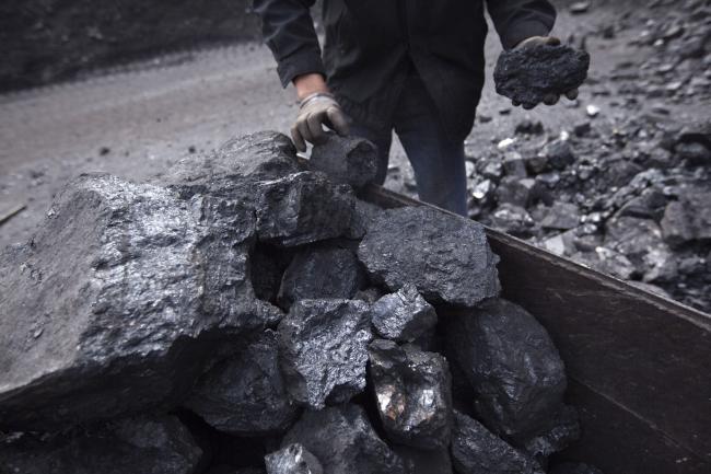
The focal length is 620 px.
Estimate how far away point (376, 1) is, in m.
1.403
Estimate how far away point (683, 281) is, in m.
1.737
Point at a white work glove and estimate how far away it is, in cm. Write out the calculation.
Location: (317, 118)
Opposite edges: (294, 141), (337, 102)
Apparent size = sqrt((337 - 294)^2 + (141 - 102)^2) = 58 px
Physical size: about 13.1 cm
Depth = focal length * physical size / apparent size = 620 * 13.1 / 58 = 140.0 cm
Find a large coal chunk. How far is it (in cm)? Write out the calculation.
Location: (431, 255)
Opposite edges: (365, 234), (498, 278)
Apparent size = sqrt((498 - 365)^2 + (278 - 234)^2) = 140 px
Physical size: about 27.3 cm
Depth = focal length * physical size / apparent size = 620 * 27.3 / 140 = 120.9 cm
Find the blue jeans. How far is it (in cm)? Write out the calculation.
Location: (423, 148)
Opposite edges: (397, 103), (464, 215)
Apparent size = sqrt((464 - 397)^2 + (215 - 103)^2) = 131 px
Physical size: about 35.1 cm
Depth = focal length * physical size / apparent size = 620 * 35.1 / 131 = 166.1 cm
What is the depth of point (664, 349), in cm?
109.6
